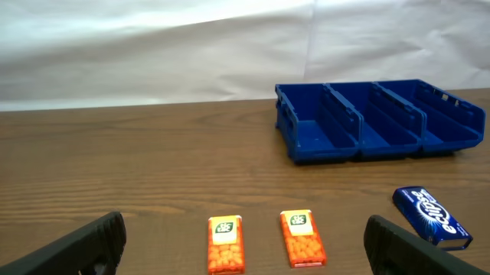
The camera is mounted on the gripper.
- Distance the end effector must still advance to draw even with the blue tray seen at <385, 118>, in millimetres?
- Roughly 361 mm.
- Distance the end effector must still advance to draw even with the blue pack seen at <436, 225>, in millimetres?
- Roughly 139 mm.
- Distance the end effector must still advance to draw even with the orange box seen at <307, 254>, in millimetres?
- Roughly 106 mm.
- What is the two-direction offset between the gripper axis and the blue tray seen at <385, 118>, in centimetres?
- 24.1 cm right and 9.4 cm down.
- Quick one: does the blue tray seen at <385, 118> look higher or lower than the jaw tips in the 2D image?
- Higher.
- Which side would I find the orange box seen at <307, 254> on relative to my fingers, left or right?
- Right.
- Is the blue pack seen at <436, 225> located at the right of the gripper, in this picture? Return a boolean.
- True
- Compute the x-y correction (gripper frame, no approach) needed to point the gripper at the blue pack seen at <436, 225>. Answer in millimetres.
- 205 mm right and 130 mm down.
